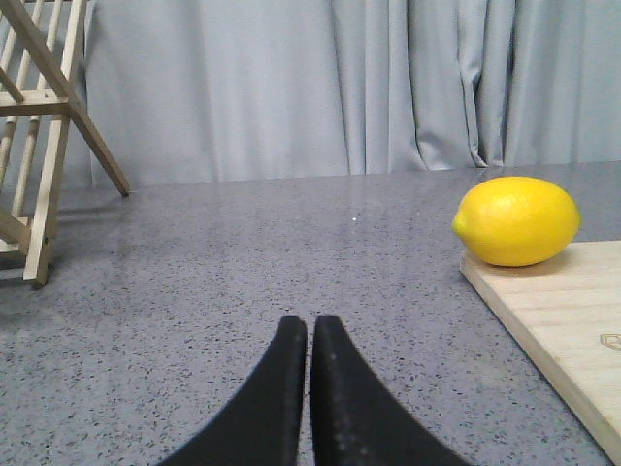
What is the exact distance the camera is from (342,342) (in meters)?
0.099

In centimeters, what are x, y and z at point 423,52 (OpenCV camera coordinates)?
(15.5, -22.1, 66.3)

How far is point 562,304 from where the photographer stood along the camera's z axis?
11.72 inches

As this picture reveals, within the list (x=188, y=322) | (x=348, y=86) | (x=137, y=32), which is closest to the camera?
(x=188, y=322)

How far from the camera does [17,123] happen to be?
470 mm

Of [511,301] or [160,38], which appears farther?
[160,38]

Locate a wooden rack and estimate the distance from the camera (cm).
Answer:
[39,127], 47.1 cm

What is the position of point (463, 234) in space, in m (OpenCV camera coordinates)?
(0.108, 0.015, 0.340)

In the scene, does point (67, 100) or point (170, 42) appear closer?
point (67, 100)

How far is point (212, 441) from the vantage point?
6.7 cm

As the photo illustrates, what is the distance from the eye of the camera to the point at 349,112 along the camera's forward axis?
0.698 metres

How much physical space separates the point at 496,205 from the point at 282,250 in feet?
0.651

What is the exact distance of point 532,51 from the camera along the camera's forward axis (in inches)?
26.05

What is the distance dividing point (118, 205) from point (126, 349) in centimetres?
34.2

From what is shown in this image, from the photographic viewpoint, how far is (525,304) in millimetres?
298

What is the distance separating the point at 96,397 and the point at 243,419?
23.0cm

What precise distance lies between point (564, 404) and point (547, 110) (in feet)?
1.910

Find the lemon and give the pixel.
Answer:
(516, 219)

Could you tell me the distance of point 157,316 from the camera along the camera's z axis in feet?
1.123
